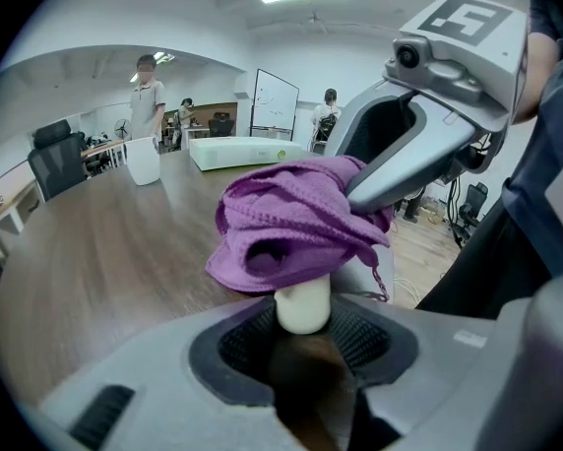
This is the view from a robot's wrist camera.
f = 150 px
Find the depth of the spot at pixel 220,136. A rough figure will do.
Approximately 2.7 m.
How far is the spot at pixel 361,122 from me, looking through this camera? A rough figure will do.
Approximately 0.1 m.
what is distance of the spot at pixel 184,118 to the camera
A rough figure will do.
Approximately 2.9 m.
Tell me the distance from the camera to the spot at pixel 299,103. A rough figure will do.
Approximately 2.6 m.
